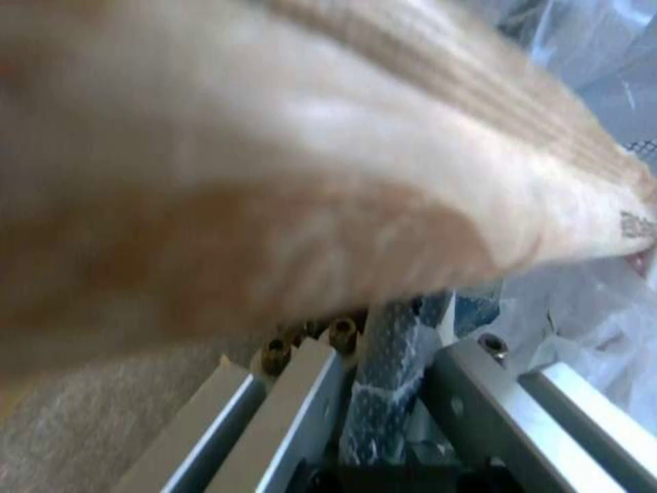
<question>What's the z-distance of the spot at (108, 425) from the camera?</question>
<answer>I'd estimate 265 mm.</answer>
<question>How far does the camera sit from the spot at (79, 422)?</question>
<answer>The spot at (79, 422) sits about 260 mm away.</answer>
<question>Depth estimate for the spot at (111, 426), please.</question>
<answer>I'd estimate 266 mm.</answer>
